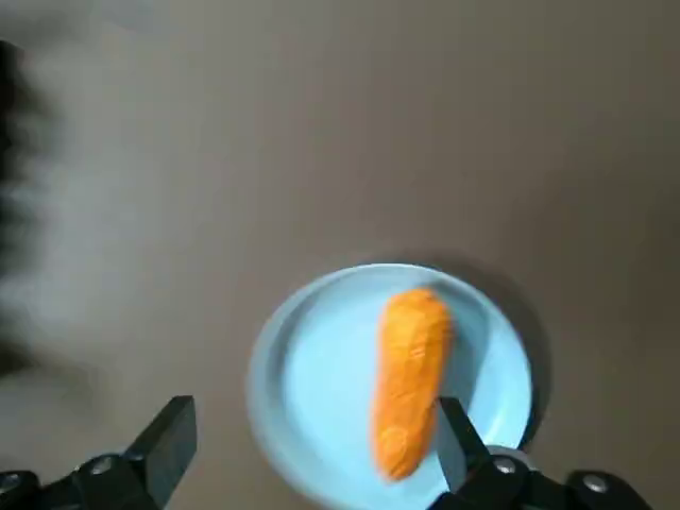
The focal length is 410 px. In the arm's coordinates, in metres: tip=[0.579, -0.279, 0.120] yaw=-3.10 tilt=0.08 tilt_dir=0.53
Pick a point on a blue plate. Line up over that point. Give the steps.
Blue plate: at (312, 363)
Spot straight below the gripper: (342, 308)
Error right in the image ≈ -0.022 m
Error up in the image ≈ -0.041 m
Image right, in the arm's axes = (cos(yaw), sin(yaw)) = (cos(-3.10), sin(-3.10)) = (-0.999, -0.042)
Image up, in the arm's axes = (-sin(yaw), cos(yaw)) = (0.042, -0.999)
Move = error right * image right + error up * image up = -0.022 * (-0.999, -0.042) + (-0.041) * (0.042, -0.999) = (0.020, 0.042) m
New position = tip + move = (0.579, -0.279) + (0.020, 0.042) = (0.599, -0.237) m
Distance to move = sqrt(0.020^2 + 0.042^2) = 0.047 m
Already lined up (within 0.02 m)? 0.047 >= 0.02, so no
